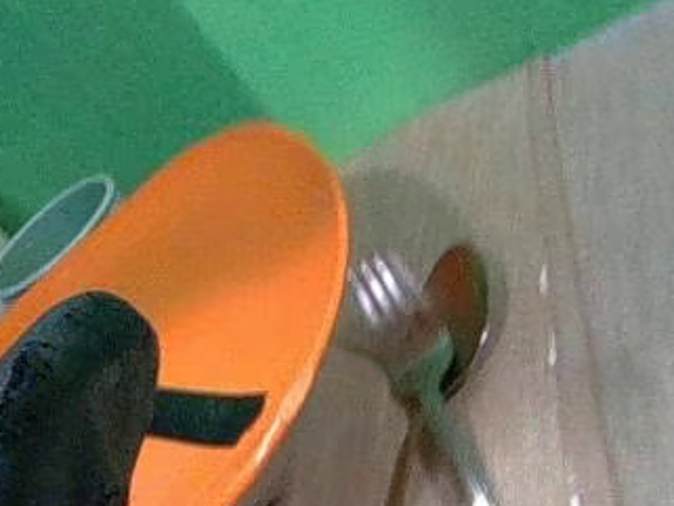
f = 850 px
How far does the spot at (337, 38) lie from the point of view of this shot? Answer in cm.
roughly 43.8 cm
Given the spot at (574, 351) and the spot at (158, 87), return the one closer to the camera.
the spot at (574, 351)
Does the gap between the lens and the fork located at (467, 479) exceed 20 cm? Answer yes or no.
yes
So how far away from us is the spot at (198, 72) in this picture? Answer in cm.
roughly 46.4 cm
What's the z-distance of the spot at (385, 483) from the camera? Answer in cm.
roughly 28.6 cm
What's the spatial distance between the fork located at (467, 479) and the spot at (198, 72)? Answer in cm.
roughly 28.5 cm
